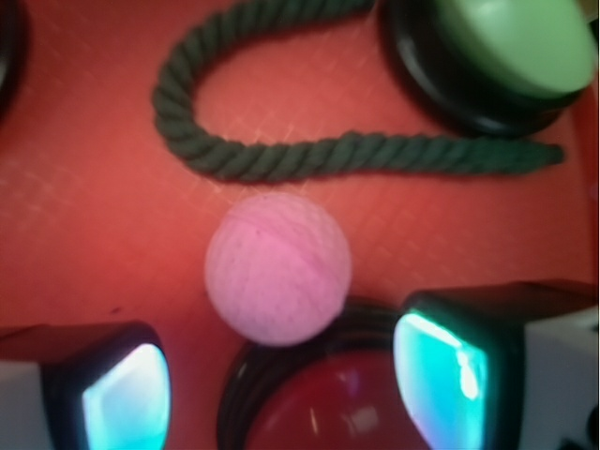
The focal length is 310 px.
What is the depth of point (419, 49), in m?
0.099
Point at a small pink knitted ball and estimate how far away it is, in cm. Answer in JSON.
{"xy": [279, 262], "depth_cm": 7.4}
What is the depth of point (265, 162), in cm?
9.8
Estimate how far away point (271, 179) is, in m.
0.101
